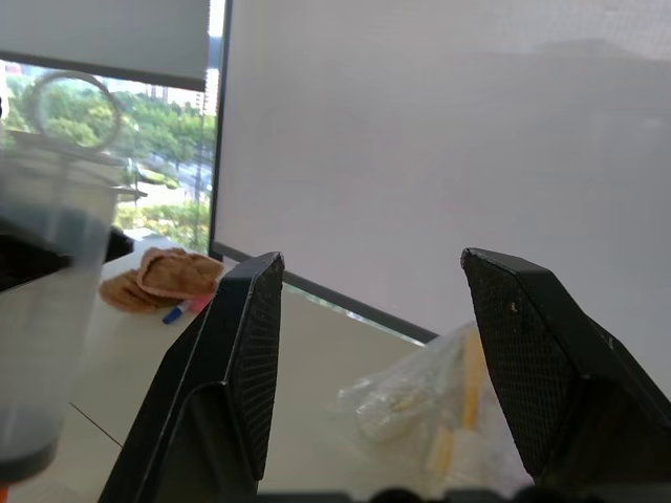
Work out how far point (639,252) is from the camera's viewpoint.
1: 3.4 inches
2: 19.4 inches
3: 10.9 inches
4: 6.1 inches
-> 2: 19.4 inches
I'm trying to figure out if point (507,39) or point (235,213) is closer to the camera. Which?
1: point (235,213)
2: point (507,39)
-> 2: point (507,39)
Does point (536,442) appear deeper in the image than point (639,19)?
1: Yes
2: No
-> 2: No
